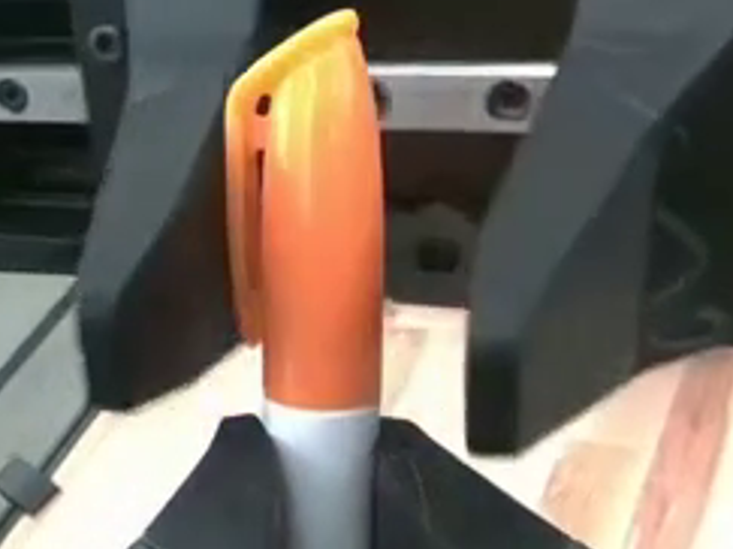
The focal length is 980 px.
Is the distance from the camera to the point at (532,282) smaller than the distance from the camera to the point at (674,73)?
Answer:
yes
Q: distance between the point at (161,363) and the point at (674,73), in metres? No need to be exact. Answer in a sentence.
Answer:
Going straight from the point at (161,363) to the point at (674,73) covers 0.06 m.
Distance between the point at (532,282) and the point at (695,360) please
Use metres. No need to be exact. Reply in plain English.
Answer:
Straight-line distance, the point at (532,282) to the point at (695,360): 0.45 m.
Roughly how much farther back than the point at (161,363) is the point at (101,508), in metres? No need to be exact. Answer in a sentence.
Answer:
Along the optical axis, the point at (101,508) lies beyond the point at (161,363) by 0.49 m.
